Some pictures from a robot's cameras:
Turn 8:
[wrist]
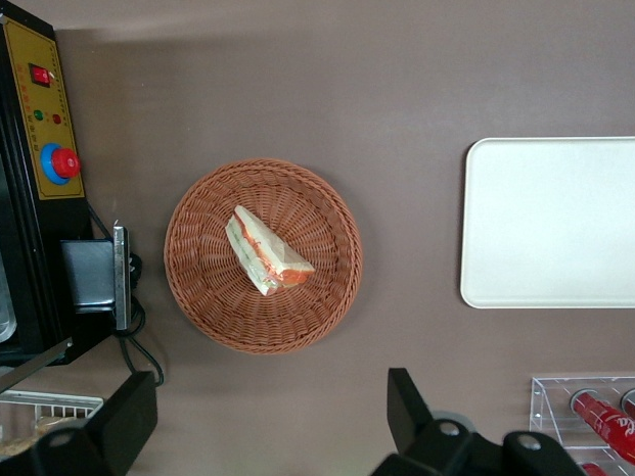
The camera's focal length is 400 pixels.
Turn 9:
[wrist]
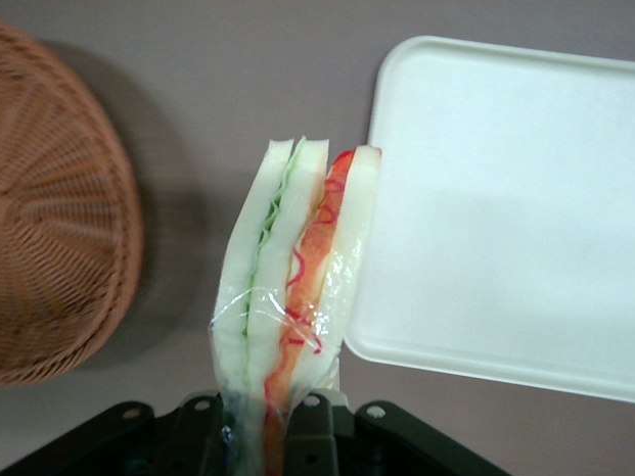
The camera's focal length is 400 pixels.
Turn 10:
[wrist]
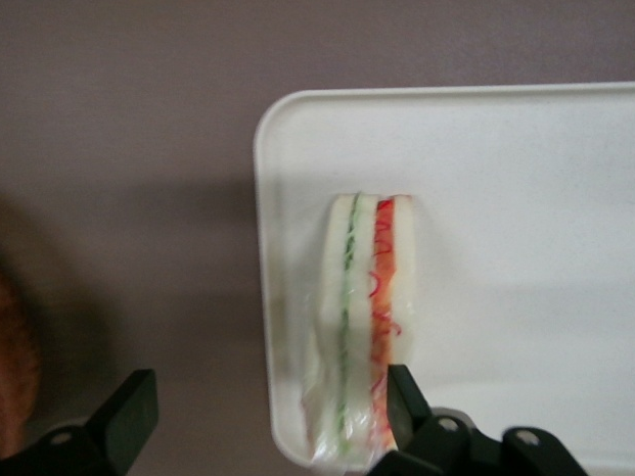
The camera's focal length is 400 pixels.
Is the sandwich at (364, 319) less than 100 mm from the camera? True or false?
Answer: false
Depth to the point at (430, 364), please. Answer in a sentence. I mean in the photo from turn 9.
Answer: From the lens, the point at (430, 364) is about 357 mm away.
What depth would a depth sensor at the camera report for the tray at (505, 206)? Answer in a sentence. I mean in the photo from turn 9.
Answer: The z-distance from the camera to the tray at (505, 206) is 321 mm.
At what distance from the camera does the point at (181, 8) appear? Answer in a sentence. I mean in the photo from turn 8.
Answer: The point at (181, 8) sits 592 mm from the camera.
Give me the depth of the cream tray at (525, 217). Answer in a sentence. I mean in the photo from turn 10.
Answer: From the look of it, the cream tray at (525, 217) is 247 mm from the camera.
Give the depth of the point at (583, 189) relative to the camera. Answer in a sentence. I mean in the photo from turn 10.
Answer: From the look of it, the point at (583, 189) is 238 mm from the camera.
